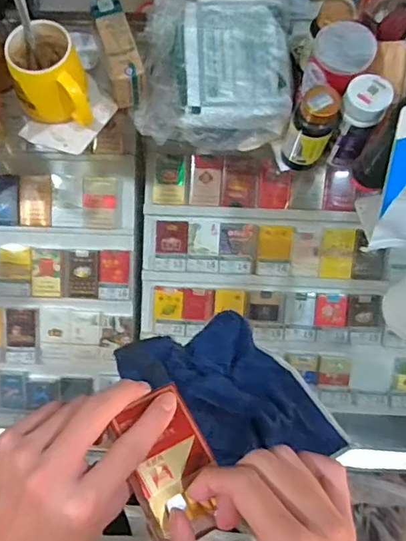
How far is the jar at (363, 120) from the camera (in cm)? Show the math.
Edge pixels: (381, 76), (328, 164)
True size ≈ 11.8 cm
Size in pixels = sqrt((381 - 328)^2 + (164 - 76)^2) = 103 px
Focal length ≈ 500 px
Depth = focal length * true size / size in pixels = 500 * 11.8 / 103 = 57.3 cm
